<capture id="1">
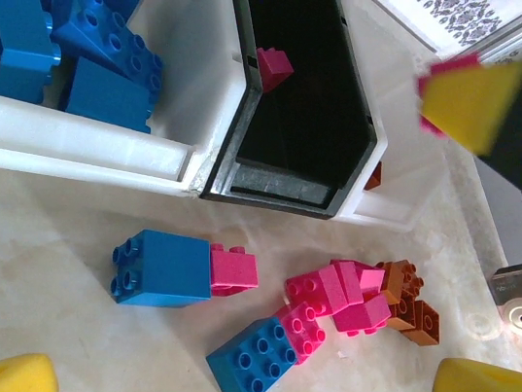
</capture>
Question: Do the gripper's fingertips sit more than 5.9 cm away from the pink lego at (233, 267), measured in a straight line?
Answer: Yes

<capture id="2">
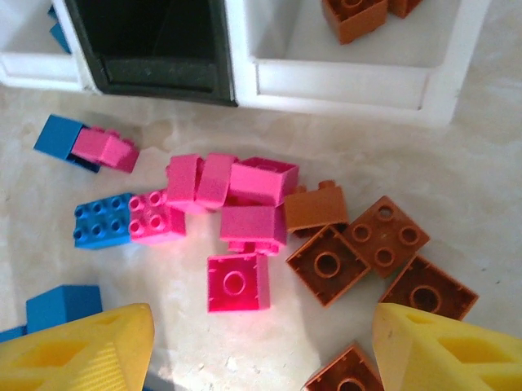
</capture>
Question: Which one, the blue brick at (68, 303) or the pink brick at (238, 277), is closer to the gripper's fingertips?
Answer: pink brick

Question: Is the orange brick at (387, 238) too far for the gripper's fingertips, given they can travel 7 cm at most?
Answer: Yes

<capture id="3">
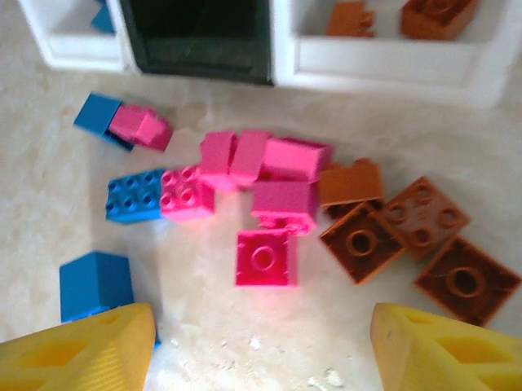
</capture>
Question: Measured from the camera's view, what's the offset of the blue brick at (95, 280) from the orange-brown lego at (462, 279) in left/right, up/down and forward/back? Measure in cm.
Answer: left: 19.7, then down: 1.5, then forward: 5.7

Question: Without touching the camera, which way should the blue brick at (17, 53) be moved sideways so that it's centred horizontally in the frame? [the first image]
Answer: right

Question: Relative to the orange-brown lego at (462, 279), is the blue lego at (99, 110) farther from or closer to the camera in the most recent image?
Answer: farther

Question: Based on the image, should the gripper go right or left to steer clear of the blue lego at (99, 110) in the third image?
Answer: right

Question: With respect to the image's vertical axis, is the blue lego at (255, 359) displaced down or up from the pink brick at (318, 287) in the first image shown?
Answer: down

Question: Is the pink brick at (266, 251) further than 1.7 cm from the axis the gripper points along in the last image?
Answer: Yes

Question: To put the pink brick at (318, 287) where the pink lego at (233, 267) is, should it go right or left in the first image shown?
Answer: left

